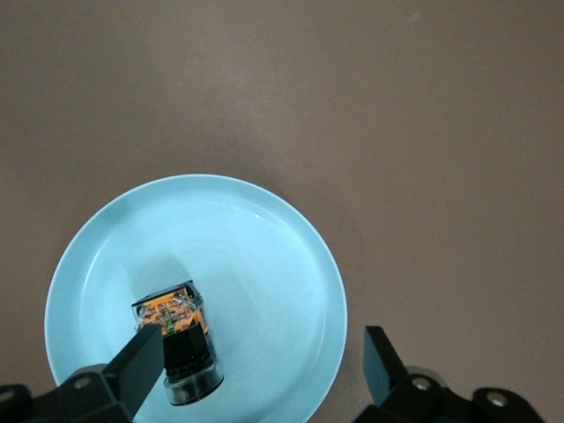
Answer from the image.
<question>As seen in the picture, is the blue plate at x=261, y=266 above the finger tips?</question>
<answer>Yes.</answer>
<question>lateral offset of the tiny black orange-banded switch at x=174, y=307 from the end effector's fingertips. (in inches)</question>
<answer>2.2 inches left.</answer>
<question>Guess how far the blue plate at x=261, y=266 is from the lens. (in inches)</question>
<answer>About 9.1 inches.</answer>
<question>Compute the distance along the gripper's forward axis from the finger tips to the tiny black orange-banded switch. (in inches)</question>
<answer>About 1.5 inches.</answer>
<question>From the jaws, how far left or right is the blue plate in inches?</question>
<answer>0.2 inches left.</answer>
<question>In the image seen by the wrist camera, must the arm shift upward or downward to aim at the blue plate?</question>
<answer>Up.</answer>
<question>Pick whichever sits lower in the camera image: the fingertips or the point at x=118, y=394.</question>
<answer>The point at x=118, y=394.</answer>
